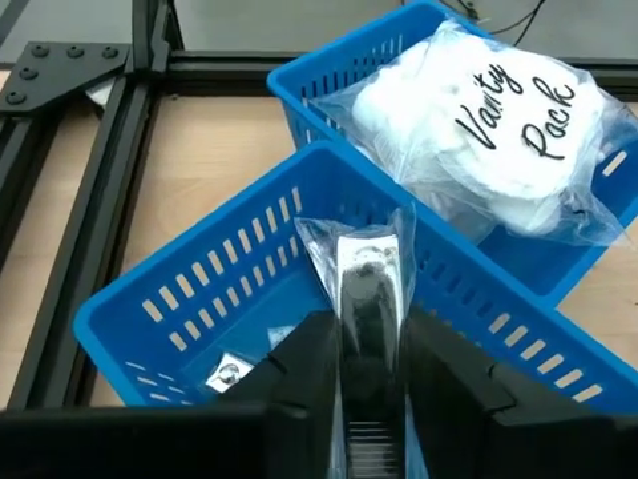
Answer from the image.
In camera coordinates, the spot at pixel <520, 185> has a depth of 163mm.
Of the spot at pixel <214, 351> and the spot at pixel <491, 290>, the shallower in depth is the spot at pixel <491, 290>.
The estimated distance from the spot at pixel <491, 290> to the spot at pixel <214, 351> is 114mm.
How much farther the spot at pixel <536, 266> is than the spot at pixel <562, 399> from the camera: 108mm.
